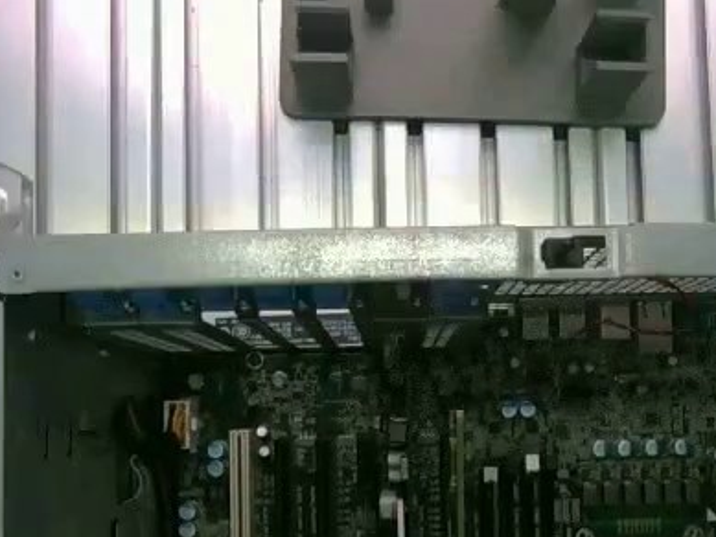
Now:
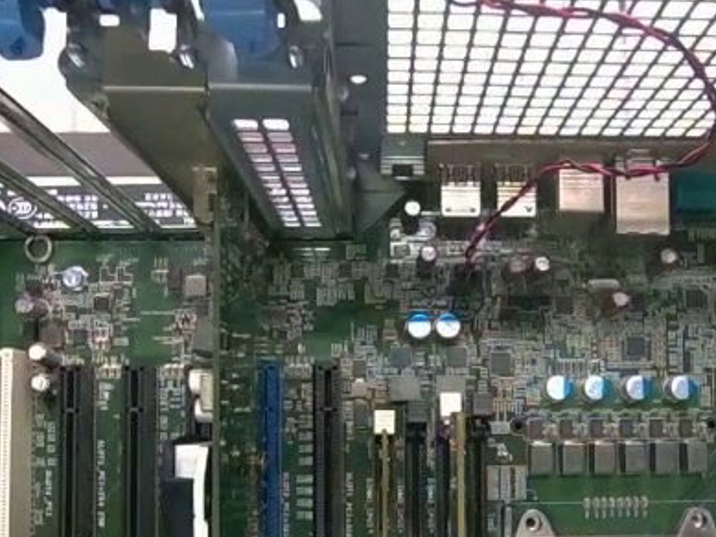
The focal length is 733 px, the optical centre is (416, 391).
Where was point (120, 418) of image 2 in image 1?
[314, 472]
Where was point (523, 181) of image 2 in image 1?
[576, 314]
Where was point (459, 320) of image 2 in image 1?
[534, 405]
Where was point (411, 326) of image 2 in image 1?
[503, 409]
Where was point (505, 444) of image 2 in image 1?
[565, 484]
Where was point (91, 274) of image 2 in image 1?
[289, 376]
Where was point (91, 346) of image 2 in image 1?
[291, 424]
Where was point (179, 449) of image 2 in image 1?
[382, 499]
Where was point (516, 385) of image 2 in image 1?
[571, 445]
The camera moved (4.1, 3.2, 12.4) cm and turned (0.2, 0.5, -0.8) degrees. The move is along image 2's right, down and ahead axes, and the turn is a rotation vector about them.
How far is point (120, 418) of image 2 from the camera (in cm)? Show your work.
In image 1: (314, 472)
Lens distortion: small
Corrected for the turn = (314, 472) rotated by (-0.2, -0.5, 0.8) degrees = (306, 473)
Parallax in x = 306 - 120 = 186 px
Pixels from centre = 306 - 416 = -110 px
Depth = (focal length * move right - pixels from centre * move ahead) / parallax = (733 * 4.1 - (-110) * 12.4) / 186 = (3005.3 - (-1364)) / 186 = 4369.3 / 186 = 23.5 cm
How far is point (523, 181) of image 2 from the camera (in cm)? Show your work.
In image 1: (576, 314)
Lens distortion: small
Corrected for the turn = (576, 314) rotated by (-0.2, -0.5, 0.8) degrees = (570, 319)
Parallax in y = 319 - 181 = 138 px
Pixels from centre = 319 - 391 = -72 px
Depth = (focal length * move down - pixels from centre * move ahead) / parallax = (733 * 3.2 - (-72) * 12.4) / 138 = (2345.6 - (-892.8)) / 138 = 3238.4 / 138 = 23.5 cm
